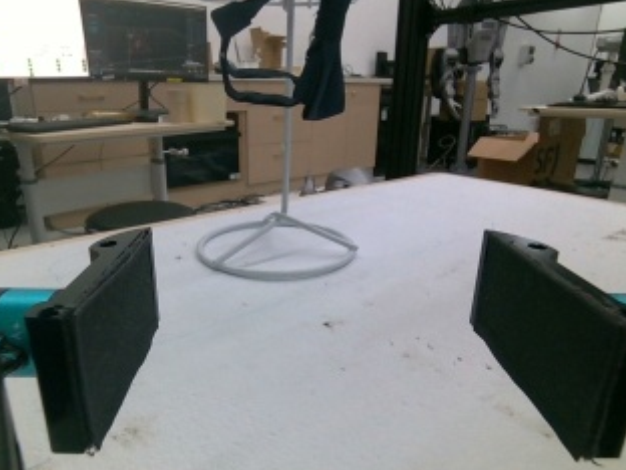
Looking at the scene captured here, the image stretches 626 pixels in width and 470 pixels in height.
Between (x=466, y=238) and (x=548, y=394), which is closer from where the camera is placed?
(x=548, y=394)

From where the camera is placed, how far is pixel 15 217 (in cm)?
231.6

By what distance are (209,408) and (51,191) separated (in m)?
1.802

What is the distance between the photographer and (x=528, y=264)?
86mm

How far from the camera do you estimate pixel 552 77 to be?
4.848 m

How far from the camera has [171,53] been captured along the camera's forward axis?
184.8 centimetres

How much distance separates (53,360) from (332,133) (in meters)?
3.492

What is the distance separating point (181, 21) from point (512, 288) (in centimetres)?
207.0

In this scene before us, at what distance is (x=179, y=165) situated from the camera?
2.766m

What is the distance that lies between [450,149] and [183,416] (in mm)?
3828

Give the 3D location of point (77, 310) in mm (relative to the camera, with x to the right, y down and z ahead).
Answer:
(-36, 12, 64)

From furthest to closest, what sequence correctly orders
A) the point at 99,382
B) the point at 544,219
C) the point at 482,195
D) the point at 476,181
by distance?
the point at 476,181 → the point at 482,195 → the point at 544,219 → the point at 99,382

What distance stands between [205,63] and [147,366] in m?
1.979

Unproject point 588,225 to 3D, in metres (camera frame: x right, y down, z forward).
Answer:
(0.288, -0.010, 0.483)

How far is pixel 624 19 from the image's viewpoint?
3730 mm

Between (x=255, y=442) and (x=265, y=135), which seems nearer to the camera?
(x=255, y=442)

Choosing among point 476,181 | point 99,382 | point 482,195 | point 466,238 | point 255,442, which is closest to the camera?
point 99,382

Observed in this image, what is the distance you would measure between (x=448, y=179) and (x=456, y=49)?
319.0 cm

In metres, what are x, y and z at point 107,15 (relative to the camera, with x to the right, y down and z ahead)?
(-0.811, -0.869, 1.644)

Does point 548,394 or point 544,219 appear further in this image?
point 544,219

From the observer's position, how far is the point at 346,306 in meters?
0.289

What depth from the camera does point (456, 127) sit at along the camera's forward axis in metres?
3.676

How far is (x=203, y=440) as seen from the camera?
173mm
